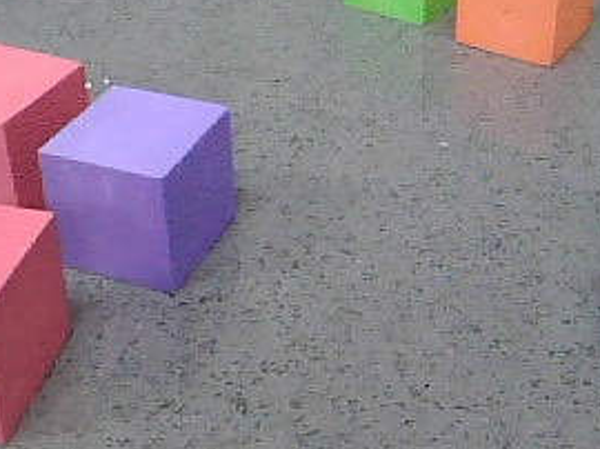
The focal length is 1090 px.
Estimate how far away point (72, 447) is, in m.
0.393
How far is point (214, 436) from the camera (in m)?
0.396
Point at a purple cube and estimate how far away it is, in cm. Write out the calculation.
Position in the image: (141, 185)
Edge pixels: (121, 278), (153, 94)
Apparent size = sqrt((153 - 121)**2 + (278 - 94)**2) = 187 px
Actual size ~ 8.1 cm
Distance from the camera = focal length * actual size / apparent size = 1090 * 8.1 / 187 = 47.2 cm
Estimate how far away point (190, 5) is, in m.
0.717
